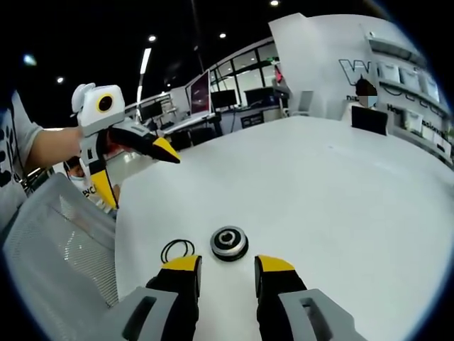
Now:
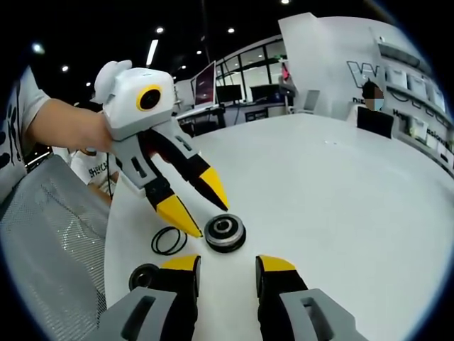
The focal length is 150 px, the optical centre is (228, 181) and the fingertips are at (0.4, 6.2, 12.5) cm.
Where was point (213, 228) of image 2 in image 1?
[218, 240]
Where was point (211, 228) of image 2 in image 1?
[216, 240]
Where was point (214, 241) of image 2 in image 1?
[220, 251]
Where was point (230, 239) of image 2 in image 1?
[234, 249]
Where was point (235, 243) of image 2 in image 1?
[239, 252]
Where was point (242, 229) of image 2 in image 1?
[245, 239]
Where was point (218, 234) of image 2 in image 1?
[223, 245]
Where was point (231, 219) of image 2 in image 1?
[234, 231]
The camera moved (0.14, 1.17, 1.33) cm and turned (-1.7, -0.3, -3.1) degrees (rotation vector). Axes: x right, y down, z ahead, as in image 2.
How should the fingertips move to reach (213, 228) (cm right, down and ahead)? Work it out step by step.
Match in image 1: (218, 240)
Lens distortion: small
Corrected for the turn = (218, 240) rotated by (1.7, 0.3, 3.1) degrees = (216, 234)
Disparity in y = 234 - 228 = 6 px, too small to triangulate
Depth ~ 15.1 cm
Right of the camera ~ -1.5 cm
Down from the camera ~ 4.9 cm
From the fingertips = (right, down, depth) - fingertips = (-1.5, 4.9, 15.1) - (0.4, 6.2, 12.5) = (-1.9, -1.3, 2.6) cm
Between the fingers? no
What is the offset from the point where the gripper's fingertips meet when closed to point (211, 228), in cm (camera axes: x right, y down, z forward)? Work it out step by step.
Match in image 1: (216, 240)
Lens distortion: small
Corrected for the turn = (216, 240) rotated by (1.7, 0.3, 3.1) degrees = (214, 234)
Disparity in y = 234 - 228 = 6 px, too small to triangulate
Depth ~ 15.2 cm
Right of the camera = (x - centre x) * depth / focal length = (211 - 228) * 15.2 / 150 = -1.7 cm
Down from the camera = (y - centre y) * depth / focal length = (228 - 181) * 15.2 / 150 = 4.8 cm
From the fingertips = (right, down, depth) - fingertips = (-1.7, 4.8, 15.2) - (0.4, 6.2, 12.5) = (-2.1, -1.4, 2.7) cm
Between the fingers? no
